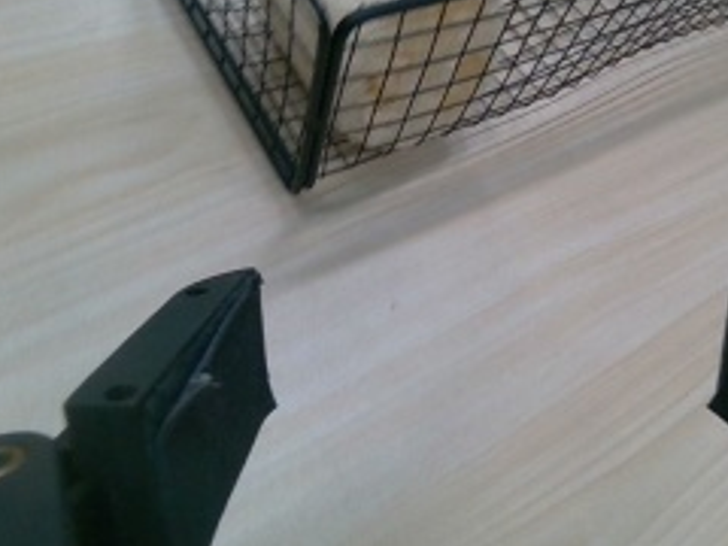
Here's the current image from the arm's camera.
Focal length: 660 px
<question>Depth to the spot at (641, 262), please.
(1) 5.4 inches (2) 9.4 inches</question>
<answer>2</answer>
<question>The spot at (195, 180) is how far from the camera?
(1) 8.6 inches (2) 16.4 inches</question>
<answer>1</answer>
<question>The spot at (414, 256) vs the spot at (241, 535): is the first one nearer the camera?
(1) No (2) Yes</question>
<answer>1</answer>
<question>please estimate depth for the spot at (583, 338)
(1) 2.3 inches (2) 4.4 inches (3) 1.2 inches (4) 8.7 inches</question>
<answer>4</answer>
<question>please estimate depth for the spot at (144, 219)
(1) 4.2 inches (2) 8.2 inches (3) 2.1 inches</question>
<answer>2</answer>
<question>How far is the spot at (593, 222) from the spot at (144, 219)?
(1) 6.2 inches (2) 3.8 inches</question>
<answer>1</answer>
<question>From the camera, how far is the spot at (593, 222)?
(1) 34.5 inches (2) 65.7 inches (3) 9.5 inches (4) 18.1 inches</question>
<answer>3</answer>
